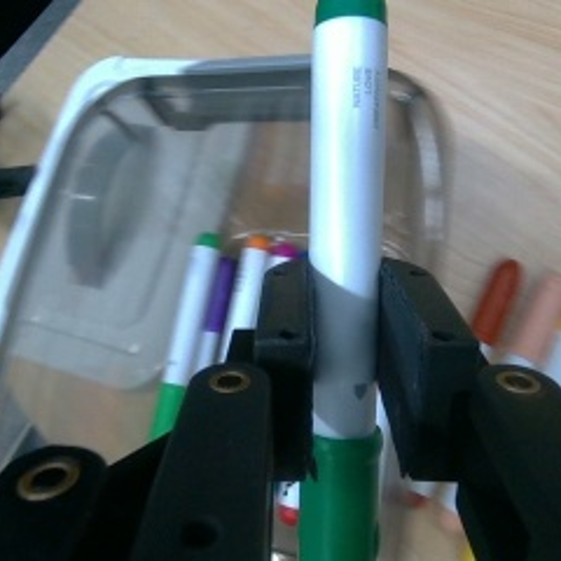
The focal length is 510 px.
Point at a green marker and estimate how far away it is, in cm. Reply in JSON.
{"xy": [337, 520], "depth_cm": 9.6}
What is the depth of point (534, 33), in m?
0.308
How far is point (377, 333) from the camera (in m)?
0.098
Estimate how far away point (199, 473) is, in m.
0.054
